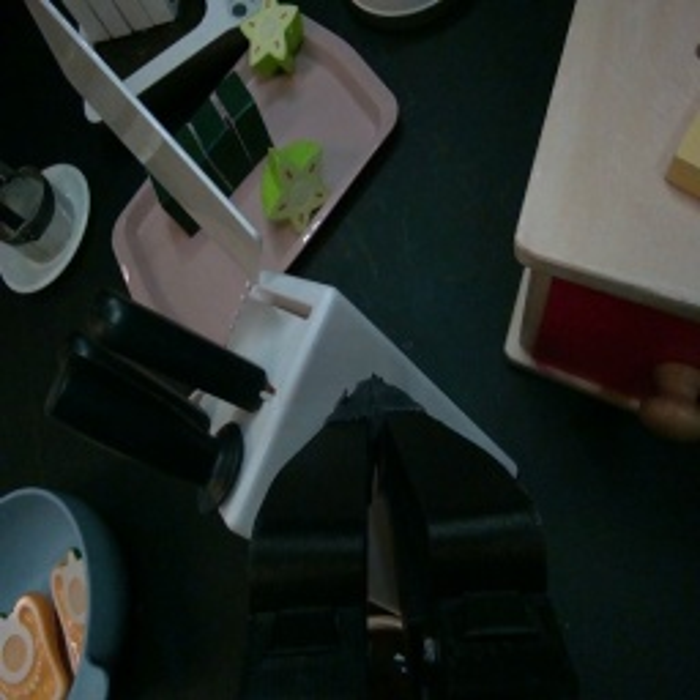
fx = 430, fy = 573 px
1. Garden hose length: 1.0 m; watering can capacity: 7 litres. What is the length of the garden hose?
1.0 m
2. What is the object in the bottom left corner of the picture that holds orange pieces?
A blue-grey bowl
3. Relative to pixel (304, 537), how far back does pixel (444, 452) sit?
Just about 0.022 meters.
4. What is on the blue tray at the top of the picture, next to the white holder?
The tray is pink, not blue; it holds green star-shaped pieces and dark green blocks.
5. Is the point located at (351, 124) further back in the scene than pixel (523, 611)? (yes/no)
yes
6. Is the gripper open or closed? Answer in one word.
Closed
